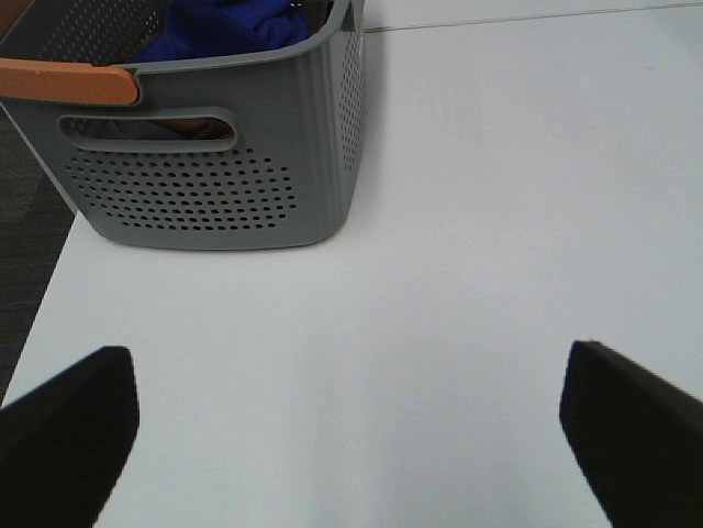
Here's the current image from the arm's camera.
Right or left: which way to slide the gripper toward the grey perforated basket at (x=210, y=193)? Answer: left
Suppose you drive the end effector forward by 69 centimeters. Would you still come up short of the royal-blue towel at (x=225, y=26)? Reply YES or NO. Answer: NO
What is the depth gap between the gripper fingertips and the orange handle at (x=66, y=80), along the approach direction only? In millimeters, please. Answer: 244
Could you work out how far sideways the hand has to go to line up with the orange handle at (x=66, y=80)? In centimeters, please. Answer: 16.8 to the left
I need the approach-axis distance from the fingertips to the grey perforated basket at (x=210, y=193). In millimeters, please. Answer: 308
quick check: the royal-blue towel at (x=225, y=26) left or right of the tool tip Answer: left
